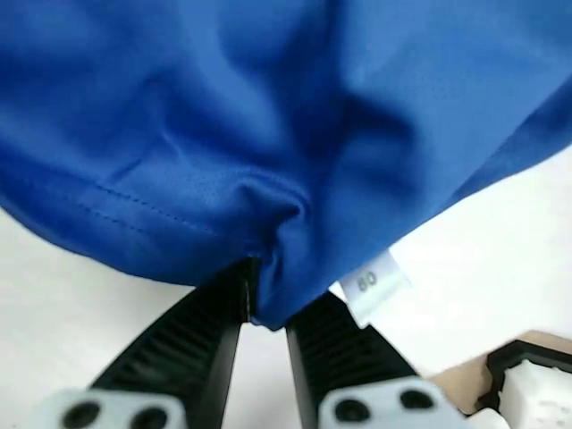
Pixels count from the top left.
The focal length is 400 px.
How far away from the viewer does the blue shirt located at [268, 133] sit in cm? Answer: 11.2cm.
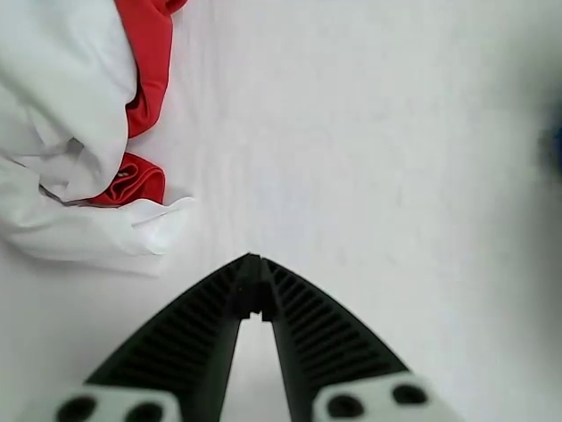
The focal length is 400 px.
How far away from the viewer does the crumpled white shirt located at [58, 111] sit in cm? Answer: 20.1cm.
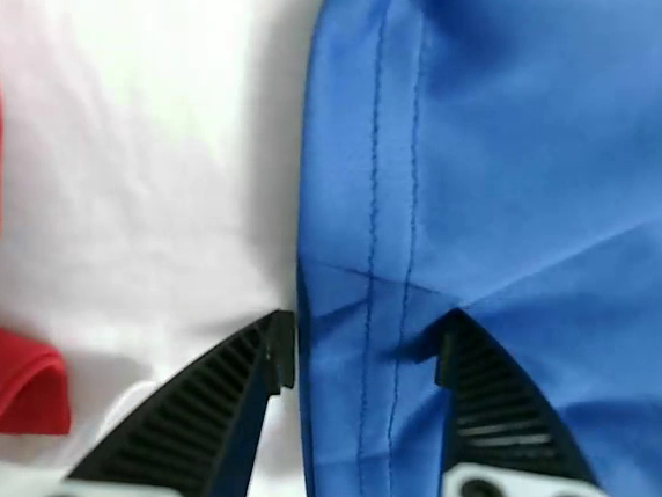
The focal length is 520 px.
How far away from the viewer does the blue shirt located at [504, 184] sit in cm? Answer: 10.3cm.
